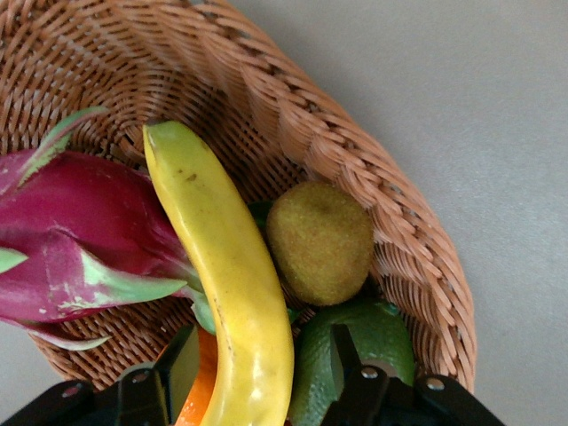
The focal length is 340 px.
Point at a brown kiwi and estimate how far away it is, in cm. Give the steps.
Pixel: (319, 240)
Edges: (299, 183), (347, 299)
Size in the image = √((347 - 299)² + (299 - 183)²) = 126 px
Actual size ≈ 6.3 cm
Depth = focal length · actual size / size in the image = 340 · 6.3 / 126 = 17.0 cm
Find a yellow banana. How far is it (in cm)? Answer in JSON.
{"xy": [226, 276], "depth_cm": 15.6}
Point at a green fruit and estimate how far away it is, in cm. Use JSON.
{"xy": [373, 343], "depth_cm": 16.1}
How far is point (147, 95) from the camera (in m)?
0.23
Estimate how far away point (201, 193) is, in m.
0.16
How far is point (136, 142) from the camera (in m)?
0.24
